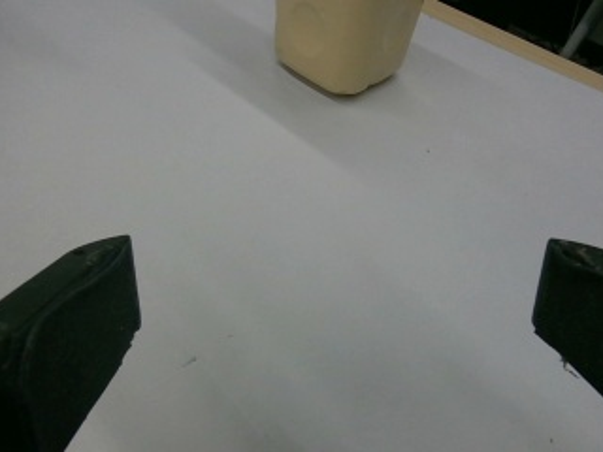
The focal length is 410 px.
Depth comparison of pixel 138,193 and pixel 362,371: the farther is pixel 138,193.
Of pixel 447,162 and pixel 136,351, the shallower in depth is pixel 136,351.
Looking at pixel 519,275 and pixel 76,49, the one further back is pixel 76,49.
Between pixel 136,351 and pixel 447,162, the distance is 21.1 cm.
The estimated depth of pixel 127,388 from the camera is 15.9 cm.
